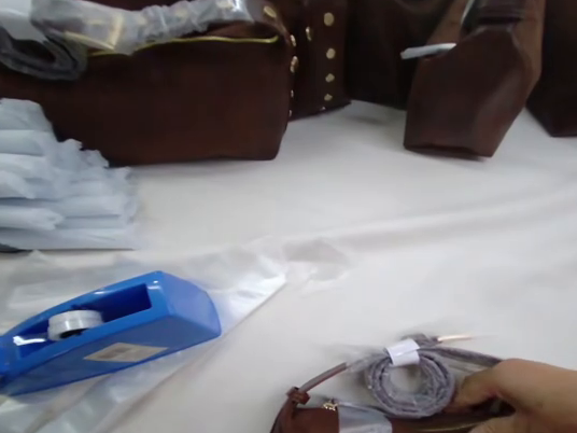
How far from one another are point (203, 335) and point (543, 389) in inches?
11.89

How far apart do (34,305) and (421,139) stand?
21.24 inches

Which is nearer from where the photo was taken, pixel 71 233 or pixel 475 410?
pixel 475 410

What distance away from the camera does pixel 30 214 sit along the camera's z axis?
1.298 feet

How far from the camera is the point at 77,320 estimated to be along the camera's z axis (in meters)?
0.290

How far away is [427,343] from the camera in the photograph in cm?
26.9

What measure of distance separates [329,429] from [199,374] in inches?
6.00

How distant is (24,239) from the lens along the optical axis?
16.65 inches

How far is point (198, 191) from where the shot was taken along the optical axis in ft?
1.623

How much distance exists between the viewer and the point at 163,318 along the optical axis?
0.272m

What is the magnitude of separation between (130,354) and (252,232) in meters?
0.215

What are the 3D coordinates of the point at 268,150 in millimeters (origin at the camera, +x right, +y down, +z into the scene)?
(-22, -115, 525)

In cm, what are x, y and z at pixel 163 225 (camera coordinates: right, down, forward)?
(-15.0, 2.1, 44.7)

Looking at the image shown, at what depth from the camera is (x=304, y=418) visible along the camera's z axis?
0.229m

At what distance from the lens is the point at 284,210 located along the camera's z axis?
0.460m

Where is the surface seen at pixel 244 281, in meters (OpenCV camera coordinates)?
(-0.049, 0.100, 0.378)

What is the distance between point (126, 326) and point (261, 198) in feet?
0.898

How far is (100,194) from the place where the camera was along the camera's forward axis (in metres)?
0.448

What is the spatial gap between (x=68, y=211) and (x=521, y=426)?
513 millimetres
